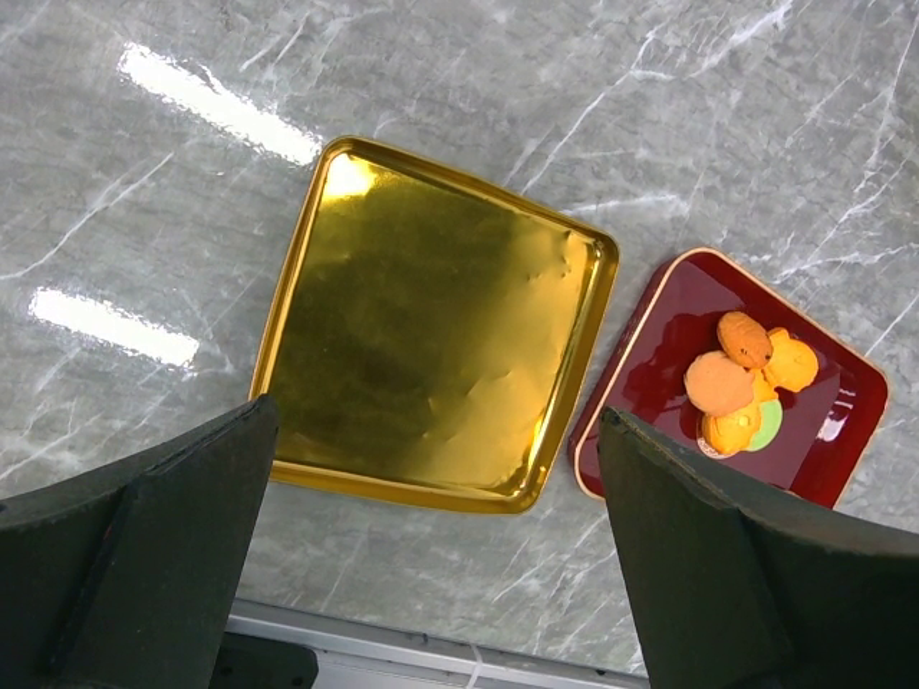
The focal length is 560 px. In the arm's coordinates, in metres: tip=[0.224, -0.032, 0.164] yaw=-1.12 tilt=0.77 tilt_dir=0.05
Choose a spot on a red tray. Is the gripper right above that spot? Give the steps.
Red tray: pixel (830, 419)
Spot straight below the gripper: (341, 330)
Error right in the picture: about 0.365 m
Error up in the picture: about -0.083 m
Picture right, in the arm's axes = (cos(yaw), sin(yaw)) = (cos(-1.12), sin(-1.12)) = (0.436, -0.900)
Picture up, in the arm's axes = (-sin(yaw), cos(yaw)) = (0.900, 0.436)
Move = error right * picture right + error up * picture up = 0.365 * (0.436, -0.900) + (-0.083) * (0.900, 0.436) = (0.084, -0.365) m
New position = tip + move = (0.224, -0.032) + (0.084, -0.365) = (0.308, -0.397) m
Length of the move = sqrt(0.084^2 + (-0.365)^2) = 0.375 m
Lined up (within 0.02 m)? 0.375 >= 0.02, so no
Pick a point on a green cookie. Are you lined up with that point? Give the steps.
Green cookie: pixel (770, 409)
Spot straight below the gripper: (341, 330)
Error right in the picture: about 0.292 m
Error up in the picture: about -0.066 m
Picture right, in the arm's axes = (cos(yaw), sin(yaw)) = (cos(-1.12), sin(-1.12)) = (0.436, -0.900)
Picture up, in the arm's axes = (-sin(yaw), cos(yaw)) = (0.900, 0.436)
Move = error right * picture right + error up * picture up = 0.292 * (0.436, -0.900) + (-0.066) * (0.900, 0.436) = (0.068, -0.292) m
New position = tip + move = (0.224, -0.032) + (0.068, -0.292) = (0.292, -0.324) m
Length of the move = sqrt(0.068^2 + (-0.292)^2) = 0.300 m
Lined up (within 0.02 m)? 0.300 >= 0.02, so no
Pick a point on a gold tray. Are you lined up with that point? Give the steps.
Gold tray: pixel (435, 319)
Spot straight below the gripper: (341, 330)
Error right in the picture: about 0.051 m
Error up in the picture: about 0.004 m
Picture right, in the arm's axes = (cos(yaw), sin(yaw)) = (cos(-1.12), sin(-1.12)) = (0.436, -0.900)
Picture up, in the arm's axes = (-sin(yaw), cos(yaw)) = (0.900, 0.436)
Move = error right * picture right + error up * picture up = 0.051 * (0.436, -0.900) + 0.004 * (0.900, 0.436) = (0.026, -0.044) m
New position = tip + move = (0.224, -0.032) + (0.026, -0.044) = (0.250, -0.076) m
Length of the move = sqrt(0.026^2 + (-0.044)^2) = 0.051 m
Lined up (within 0.02 m)? 0.051 >= 0.02, so no
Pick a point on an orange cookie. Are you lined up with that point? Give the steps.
Orange cookie: pixel (720, 383)
Spot straight below the gripper: (341, 330)
Error right in the picture: about 0.232 m
Error up in the picture: about -0.040 m
Picture right, in the arm's axes = (cos(yaw), sin(yaw)) = (cos(-1.12), sin(-1.12)) = (0.436, -0.900)
Picture up, in the arm's axes = (-sin(yaw), cos(yaw)) = (0.900, 0.436)
Move = error right * picture right + error up * picture up = 0.232 * (0.436, -0.900) + (-0.040) * (0.900, 0.436) = (0.065, -0.226) m
New position = tip + move = (0.224, -0.032) + (0.065, -0.226) = (0.289, -0.258) m
Length of the move = sqrt(0.065^2 + (-0.226)^2) = 0.235 m
Lined up (within 0.02 m)? 0.235 >= 0.02, so no
